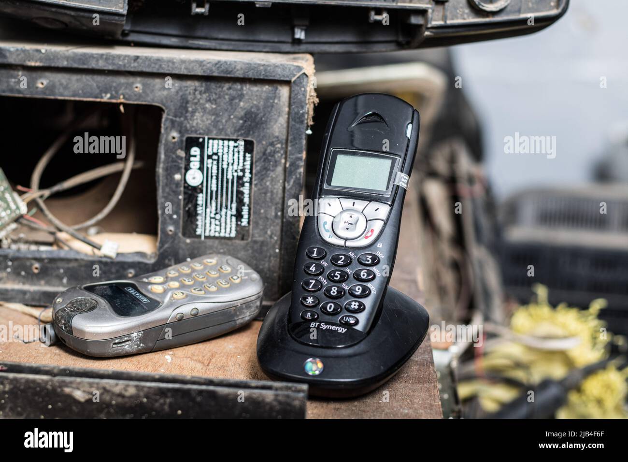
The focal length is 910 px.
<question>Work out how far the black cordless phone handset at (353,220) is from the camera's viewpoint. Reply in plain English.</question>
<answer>Estimated at 0.54 metres.</answer>
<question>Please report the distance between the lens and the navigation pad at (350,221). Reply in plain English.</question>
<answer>That's 0.54 metres.</answer>
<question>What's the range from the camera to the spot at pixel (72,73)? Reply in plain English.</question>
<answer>It's roughly 0.58 metres from the lens.</answer>
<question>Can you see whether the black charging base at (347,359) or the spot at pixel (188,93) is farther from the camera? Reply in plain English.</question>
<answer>It's the spot at pixel (188,93).</answer>
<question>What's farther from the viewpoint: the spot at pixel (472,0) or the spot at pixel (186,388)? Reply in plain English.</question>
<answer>It would be the spot at pixel (472,0).</answer>
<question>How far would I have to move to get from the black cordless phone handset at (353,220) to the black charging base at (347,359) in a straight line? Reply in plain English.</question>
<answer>Roughly 0.09 metres in a straight line.</answer>
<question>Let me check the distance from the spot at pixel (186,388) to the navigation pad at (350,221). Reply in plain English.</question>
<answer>Estimated: 0.14 metres.</answer>
